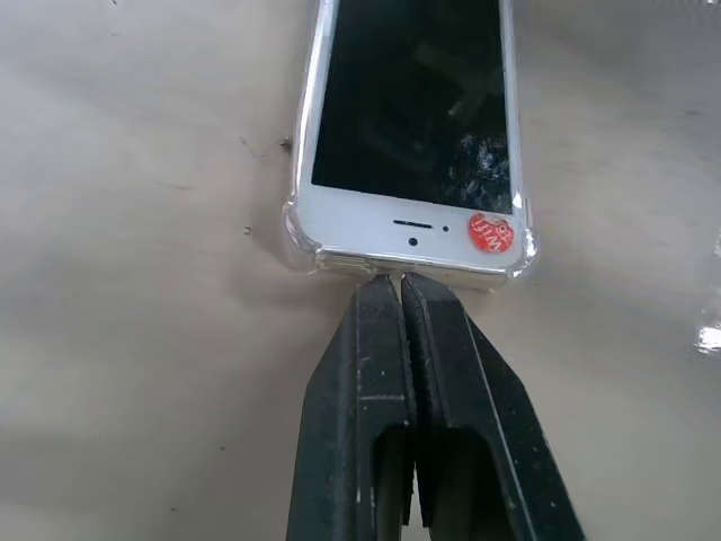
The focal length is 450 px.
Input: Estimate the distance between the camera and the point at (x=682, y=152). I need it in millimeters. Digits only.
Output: 145
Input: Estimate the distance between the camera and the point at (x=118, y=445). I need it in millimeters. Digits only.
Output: 87
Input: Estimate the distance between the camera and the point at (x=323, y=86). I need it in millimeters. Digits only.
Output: 118
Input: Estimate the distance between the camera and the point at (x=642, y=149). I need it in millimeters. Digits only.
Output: 142
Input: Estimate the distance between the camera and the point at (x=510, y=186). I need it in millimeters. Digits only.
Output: 118
